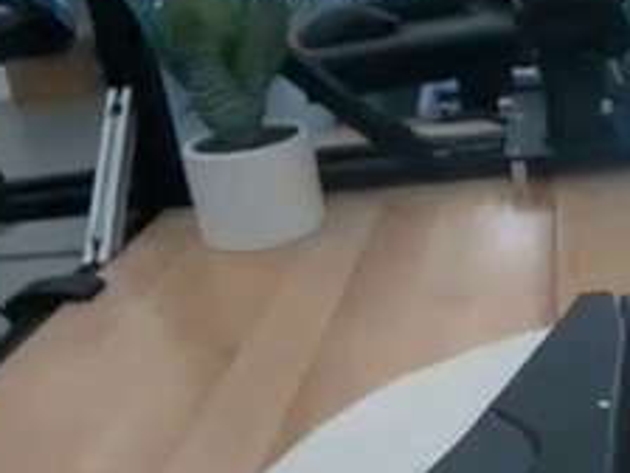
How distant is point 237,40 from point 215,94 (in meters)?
0.046

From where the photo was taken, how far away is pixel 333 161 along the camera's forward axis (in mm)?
778

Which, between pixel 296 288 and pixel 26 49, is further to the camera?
pixel 26 49

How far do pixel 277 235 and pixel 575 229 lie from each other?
217 mm

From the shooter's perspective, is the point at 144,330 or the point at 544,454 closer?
the point at 544,454

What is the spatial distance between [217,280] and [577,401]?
0.586 metres

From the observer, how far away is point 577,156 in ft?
2.335

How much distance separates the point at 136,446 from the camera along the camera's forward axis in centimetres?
47.8

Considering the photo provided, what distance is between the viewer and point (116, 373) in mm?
553

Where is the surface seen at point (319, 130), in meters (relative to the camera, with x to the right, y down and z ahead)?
(0.006, -0.088, 0.784)

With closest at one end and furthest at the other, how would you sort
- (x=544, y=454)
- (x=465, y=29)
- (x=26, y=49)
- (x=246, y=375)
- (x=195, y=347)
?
(x=544, y=454) < (x=246, y=375) < (x=195, y=347) < (x=26, y=49) < (x=465, y=29)

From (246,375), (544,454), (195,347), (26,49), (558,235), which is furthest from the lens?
(26,49)

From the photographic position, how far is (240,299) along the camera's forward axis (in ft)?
2.018

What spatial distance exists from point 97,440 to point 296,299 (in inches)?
6.01

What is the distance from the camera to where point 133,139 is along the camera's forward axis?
78.4 cm

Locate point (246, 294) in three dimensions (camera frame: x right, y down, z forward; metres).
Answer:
(-0.041, 0.037, 0.623)

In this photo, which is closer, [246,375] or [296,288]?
[246,375]

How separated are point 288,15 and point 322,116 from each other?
13.7 centimetres

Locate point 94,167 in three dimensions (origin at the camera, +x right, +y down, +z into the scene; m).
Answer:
(-0.181, -0.060, 0.844)

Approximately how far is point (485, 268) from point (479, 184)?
166 mm

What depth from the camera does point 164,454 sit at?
1.521 feet

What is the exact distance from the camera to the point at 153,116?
0.790 metres

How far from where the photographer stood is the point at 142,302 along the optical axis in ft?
2.106
